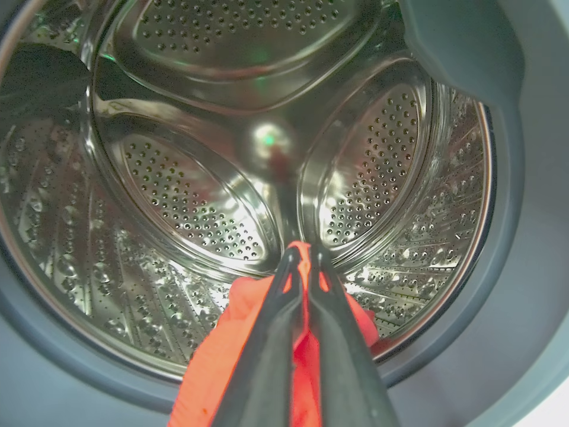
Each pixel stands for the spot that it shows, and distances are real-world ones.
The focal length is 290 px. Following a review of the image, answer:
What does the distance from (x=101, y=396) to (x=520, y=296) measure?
0.27 meters

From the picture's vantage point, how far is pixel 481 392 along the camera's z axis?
0.13 meters

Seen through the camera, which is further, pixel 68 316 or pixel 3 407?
pixel 68 316

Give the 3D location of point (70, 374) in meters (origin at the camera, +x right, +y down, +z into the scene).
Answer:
(-0.149, 0.112, 0.205)

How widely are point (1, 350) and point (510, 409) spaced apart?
27.6cm

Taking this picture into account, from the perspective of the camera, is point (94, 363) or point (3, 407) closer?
point (3, 407)

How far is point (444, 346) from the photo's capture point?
0.17 meters

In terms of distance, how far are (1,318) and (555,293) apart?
291 millimetres

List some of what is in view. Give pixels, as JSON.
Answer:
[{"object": "grey rubber ring", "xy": [547, 238]}, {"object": "perforated steel drum", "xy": [191, 196]}]

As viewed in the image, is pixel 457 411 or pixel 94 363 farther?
pixel 94 363

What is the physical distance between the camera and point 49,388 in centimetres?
18.6

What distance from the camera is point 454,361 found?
0.16 meters

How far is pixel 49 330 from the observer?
20.9 cm

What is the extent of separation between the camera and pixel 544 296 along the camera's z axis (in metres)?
0.11

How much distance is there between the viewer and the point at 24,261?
0.20 m

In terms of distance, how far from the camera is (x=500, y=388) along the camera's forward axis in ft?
0.41

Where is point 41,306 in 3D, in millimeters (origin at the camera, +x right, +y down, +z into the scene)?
(-173, 67, 210)

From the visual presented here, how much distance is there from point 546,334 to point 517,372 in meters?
0.03
